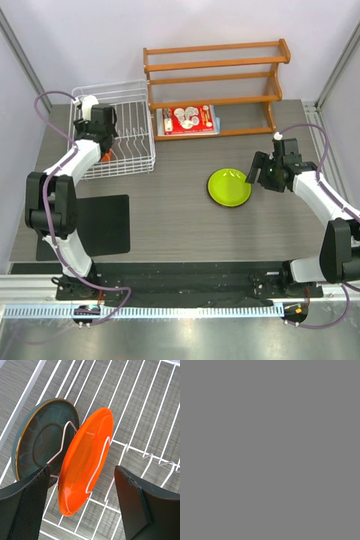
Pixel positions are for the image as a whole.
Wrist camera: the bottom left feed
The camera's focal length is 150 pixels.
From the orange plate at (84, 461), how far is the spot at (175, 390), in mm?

244 mm

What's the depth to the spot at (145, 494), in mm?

78 mm

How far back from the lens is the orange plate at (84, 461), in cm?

20.3 cm

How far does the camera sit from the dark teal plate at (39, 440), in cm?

19.1 cm

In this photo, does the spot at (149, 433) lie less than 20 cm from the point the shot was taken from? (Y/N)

N

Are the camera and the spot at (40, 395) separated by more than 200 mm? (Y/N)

Y

